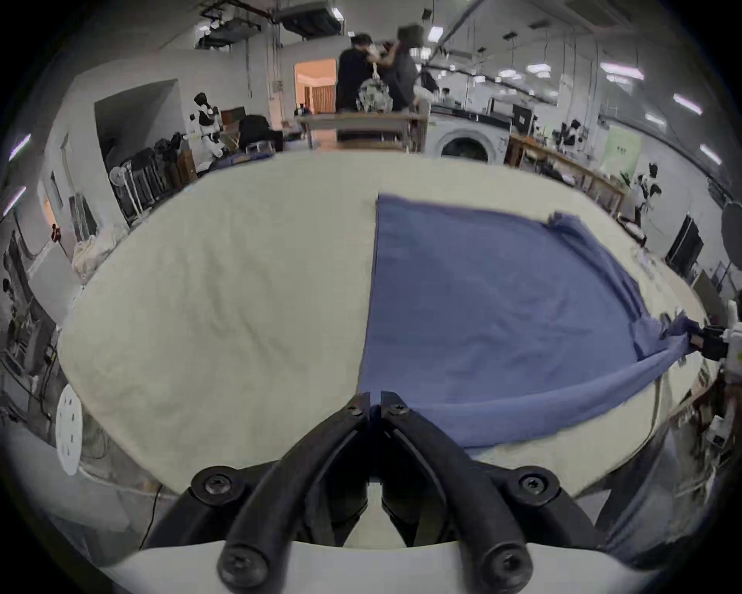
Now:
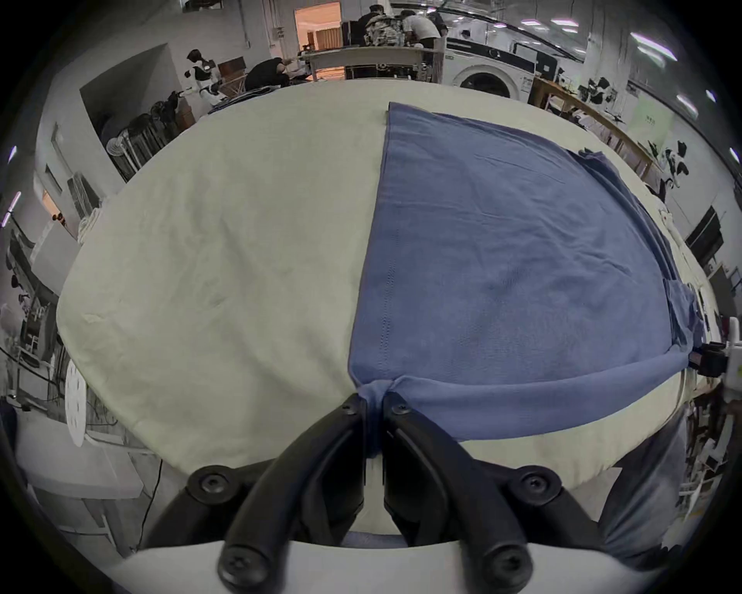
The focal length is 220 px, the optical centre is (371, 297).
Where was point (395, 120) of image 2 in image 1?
[384, 213]
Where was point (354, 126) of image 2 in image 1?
[348, 219]
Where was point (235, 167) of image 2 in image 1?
[244, 254]
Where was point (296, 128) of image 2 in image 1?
[297, 216]
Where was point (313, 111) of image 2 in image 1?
[310, 194]
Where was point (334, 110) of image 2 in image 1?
[329, 195]
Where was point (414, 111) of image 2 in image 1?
[399, 201]
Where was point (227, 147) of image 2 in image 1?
[234, 225]
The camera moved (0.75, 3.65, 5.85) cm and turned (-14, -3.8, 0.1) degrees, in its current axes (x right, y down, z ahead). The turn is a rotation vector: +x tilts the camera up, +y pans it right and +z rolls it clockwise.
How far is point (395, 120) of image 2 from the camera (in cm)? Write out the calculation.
In image 1: (384, 213)
Lens distortion: too large to triangulate
Depth: about 27.3 cm
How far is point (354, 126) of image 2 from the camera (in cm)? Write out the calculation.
In image 1: (348, 219)
Lens distortion: too large to triangulate
Depth: about 26.4 cm
